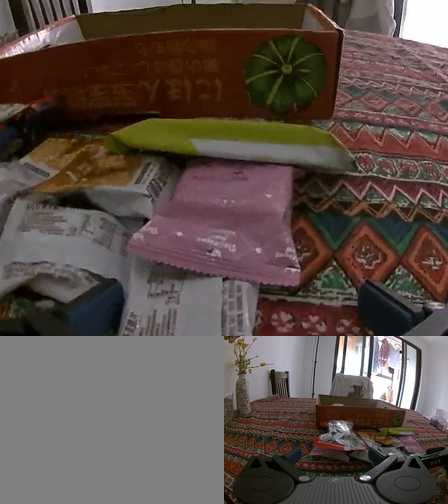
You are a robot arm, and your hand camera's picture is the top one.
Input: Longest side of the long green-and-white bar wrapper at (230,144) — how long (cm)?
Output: 13.1
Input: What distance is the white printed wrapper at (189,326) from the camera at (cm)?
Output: 13.0
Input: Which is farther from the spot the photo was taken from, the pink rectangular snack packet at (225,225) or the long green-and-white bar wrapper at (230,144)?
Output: long green-and-white bar wrapper
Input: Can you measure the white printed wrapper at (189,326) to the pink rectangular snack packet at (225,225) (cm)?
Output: 5.2
